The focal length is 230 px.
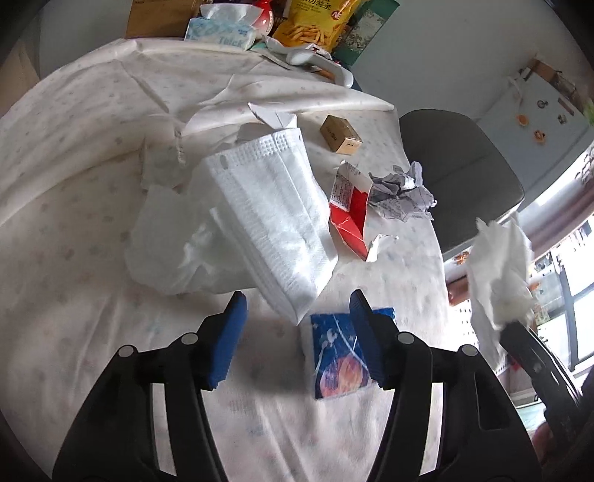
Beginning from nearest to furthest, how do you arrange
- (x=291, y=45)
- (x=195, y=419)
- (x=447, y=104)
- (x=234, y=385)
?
(x=195, y=419)
(x=234, y=385)
(x=291, y=45)
(x=447, y=104)

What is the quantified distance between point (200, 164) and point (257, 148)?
33 millimetres

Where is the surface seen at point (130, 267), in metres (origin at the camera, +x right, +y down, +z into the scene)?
(-0.094, 0.017, 0.104)

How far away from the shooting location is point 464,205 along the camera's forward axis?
0.449 meters

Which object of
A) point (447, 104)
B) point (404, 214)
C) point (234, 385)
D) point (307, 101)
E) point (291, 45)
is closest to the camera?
point (234, 385)

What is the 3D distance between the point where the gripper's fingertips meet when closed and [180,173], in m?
0.124

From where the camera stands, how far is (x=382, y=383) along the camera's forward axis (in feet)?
0.208

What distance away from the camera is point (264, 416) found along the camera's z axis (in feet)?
0.332

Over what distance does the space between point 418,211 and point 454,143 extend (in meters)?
0.557

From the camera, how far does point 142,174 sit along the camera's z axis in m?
0.128

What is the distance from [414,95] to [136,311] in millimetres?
1150

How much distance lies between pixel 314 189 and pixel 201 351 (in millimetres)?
110

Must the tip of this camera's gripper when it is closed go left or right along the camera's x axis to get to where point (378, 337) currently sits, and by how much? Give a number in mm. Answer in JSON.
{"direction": "right", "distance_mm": 31}

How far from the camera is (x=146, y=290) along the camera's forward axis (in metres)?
0.109

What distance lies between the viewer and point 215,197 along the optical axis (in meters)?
0.101

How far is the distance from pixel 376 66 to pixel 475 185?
0.638 meters

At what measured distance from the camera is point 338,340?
0.399 ft

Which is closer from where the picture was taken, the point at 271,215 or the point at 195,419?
the point at 195,419

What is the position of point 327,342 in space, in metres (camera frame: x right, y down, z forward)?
(0.018, 0.060, 0.119)

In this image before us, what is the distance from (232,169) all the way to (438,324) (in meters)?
0.237

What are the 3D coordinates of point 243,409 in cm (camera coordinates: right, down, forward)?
(-3.0, 9.7, 10.0)

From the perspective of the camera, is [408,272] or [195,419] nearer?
[195,419]

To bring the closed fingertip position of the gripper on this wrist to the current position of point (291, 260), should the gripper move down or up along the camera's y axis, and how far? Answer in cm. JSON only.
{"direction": "up", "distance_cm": 2.3}

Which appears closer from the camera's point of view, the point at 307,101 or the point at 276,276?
the point at 276,276

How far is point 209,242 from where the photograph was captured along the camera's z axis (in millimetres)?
100

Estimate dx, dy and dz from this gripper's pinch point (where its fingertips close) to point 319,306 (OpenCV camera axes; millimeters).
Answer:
(16, 12, 22)

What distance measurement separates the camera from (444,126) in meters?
0.541
